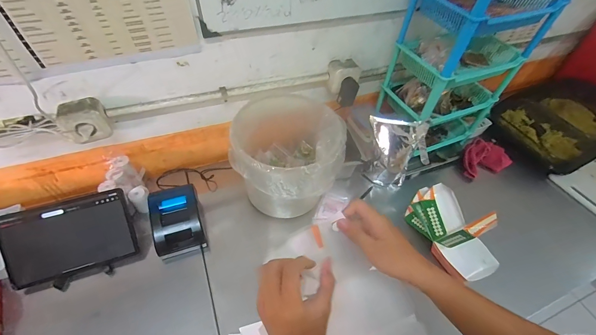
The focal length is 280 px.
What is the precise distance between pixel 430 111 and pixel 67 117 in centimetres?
82.8

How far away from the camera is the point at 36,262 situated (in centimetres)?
61.4

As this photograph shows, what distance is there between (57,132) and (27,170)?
183 mm

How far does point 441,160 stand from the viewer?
91.5cm

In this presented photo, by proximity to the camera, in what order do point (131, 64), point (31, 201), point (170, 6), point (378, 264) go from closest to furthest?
1. point (378, 264)
2. point (170, 6)
3. point (131, 64)
4. point (31, 201)

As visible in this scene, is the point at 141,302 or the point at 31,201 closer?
the point at 141,302

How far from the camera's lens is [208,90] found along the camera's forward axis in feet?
2.30

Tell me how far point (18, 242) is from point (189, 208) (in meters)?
0.35

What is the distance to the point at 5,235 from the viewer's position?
59.2 cm

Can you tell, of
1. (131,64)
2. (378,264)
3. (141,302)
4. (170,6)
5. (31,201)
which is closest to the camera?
(378,264)

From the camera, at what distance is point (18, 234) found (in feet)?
1.96

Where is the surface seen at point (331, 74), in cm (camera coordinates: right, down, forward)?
(9.5, -26.0, 78.6)

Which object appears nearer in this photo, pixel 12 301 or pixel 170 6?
pixel 170 6

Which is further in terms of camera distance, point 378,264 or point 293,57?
point 293,57

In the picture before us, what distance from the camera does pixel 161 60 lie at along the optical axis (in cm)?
60.5

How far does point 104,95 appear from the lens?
62.1 cm

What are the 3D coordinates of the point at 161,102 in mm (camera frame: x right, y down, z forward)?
(-319, -153, 658)

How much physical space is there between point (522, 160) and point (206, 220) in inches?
53.70

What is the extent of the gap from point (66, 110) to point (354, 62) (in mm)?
696

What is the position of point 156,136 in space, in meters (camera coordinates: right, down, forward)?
(-0.371, -0.082, 0.734)

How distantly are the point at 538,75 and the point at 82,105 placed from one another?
1.61m

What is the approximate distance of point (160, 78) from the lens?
2.078 feet

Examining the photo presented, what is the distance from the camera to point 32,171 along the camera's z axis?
0.67 m
